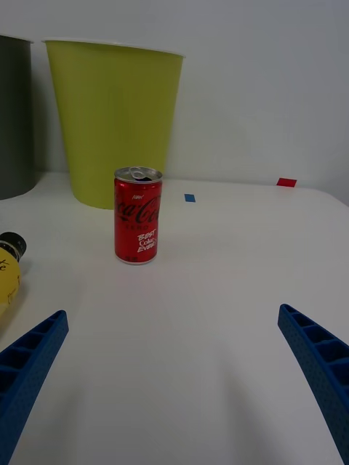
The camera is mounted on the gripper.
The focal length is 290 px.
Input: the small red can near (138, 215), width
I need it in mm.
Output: I'd put it at 49 mm.
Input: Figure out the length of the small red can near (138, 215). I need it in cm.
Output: Probably 11.0 cm.
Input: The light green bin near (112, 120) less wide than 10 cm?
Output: Nope.
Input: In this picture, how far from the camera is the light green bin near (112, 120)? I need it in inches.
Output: Close to 15.4 in.
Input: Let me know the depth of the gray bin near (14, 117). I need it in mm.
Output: Its depth is about 426 mm.
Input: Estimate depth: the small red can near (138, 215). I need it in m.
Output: Maybe 0.303 m.
